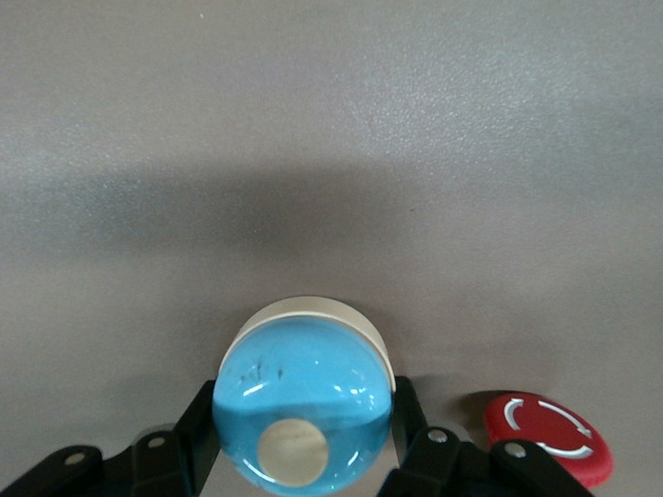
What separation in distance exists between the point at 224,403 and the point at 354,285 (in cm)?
5.8

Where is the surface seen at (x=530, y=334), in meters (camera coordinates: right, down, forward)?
(0.072, 0.031, 0.146)

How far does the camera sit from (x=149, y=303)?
0.147 meters

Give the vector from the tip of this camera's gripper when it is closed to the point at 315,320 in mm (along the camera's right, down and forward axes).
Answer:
(5, -37, -34)

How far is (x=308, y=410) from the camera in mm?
114

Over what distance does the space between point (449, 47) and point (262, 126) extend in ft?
0.213

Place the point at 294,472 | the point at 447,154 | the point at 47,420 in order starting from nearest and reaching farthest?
the point at 294,472 < the point at 447,154 < the point at 47,420

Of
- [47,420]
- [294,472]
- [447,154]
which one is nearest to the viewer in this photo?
[294,472]

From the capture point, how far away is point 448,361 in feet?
0.487

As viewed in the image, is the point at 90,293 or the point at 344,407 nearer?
the point at 344,407

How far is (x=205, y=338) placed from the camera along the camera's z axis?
14.9 centimetres

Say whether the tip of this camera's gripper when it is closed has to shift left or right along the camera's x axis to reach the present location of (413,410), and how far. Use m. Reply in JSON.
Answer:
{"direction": "right", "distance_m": 0.037}

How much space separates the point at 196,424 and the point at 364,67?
0.409 ft

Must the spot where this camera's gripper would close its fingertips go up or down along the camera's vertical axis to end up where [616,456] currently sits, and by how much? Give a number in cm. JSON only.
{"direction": "down", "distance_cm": 2.1}

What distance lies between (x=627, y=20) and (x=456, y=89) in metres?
0.055

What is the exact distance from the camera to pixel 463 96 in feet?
0.424

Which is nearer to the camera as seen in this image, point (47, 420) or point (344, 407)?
point (344, 407)

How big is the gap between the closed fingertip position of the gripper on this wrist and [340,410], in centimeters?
5.2

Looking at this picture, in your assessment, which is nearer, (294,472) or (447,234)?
(294,472)

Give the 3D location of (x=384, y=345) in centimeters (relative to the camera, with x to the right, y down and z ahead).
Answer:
(1.9, 3.5, 14.7)

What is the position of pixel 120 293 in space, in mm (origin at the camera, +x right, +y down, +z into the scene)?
(-79, 16, 147)

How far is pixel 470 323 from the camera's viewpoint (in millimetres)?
145

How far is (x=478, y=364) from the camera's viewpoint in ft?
0.487

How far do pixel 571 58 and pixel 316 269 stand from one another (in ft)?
0.352

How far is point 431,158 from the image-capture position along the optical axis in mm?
134

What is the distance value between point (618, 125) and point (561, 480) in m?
0.109

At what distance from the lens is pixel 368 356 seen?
0.411ft
